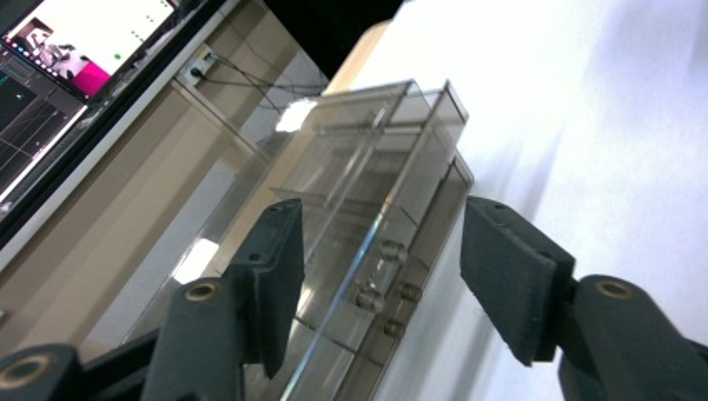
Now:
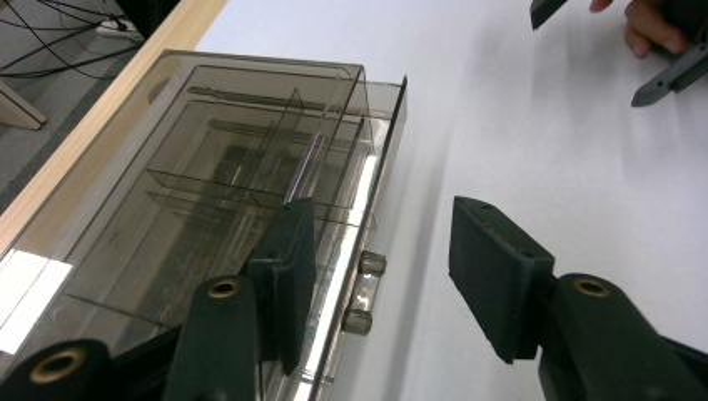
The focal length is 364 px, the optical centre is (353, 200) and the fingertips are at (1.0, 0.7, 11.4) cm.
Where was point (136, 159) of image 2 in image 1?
[263, 181]
